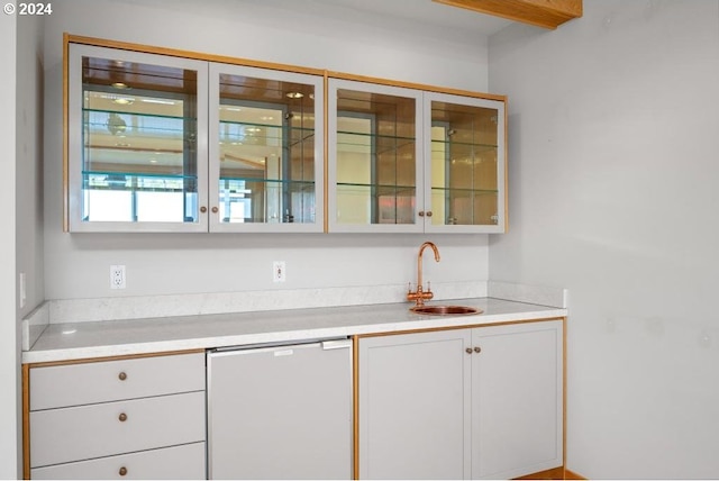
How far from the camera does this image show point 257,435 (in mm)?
2047

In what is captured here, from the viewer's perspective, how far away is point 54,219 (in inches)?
89.8

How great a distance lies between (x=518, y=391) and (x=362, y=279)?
1008 millimetres

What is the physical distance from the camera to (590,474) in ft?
8.57

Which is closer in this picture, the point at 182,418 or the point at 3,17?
the point at 3,17

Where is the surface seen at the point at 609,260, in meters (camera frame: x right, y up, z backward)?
(1.22, -0.10, -2.52)

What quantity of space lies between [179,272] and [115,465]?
3.08 ft

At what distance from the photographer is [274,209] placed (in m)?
2.44

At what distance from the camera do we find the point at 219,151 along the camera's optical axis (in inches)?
90.5

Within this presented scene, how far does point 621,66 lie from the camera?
96.9 inches

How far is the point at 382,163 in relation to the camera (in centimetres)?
271

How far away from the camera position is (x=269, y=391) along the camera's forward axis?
207cm

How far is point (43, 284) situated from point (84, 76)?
902 mm

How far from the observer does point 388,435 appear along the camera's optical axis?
2297 mm

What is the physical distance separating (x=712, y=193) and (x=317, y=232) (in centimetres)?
168

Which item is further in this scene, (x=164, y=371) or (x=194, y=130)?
(x=194, y=130)

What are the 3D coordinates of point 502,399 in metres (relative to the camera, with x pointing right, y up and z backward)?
(0.71, -0.79, -2.56)

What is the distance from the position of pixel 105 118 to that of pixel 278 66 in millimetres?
783

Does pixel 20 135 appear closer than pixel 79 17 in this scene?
Yes

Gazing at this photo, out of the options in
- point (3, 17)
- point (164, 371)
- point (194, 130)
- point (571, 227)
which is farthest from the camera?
point (571, 227)

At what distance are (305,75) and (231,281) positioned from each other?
3.53 feet

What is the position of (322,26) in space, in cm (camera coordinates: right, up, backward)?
(-20, 118, -284)

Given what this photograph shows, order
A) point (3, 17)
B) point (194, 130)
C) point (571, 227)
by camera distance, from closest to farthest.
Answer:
point (3, 17) < point (194, 130) < point (571, 227)
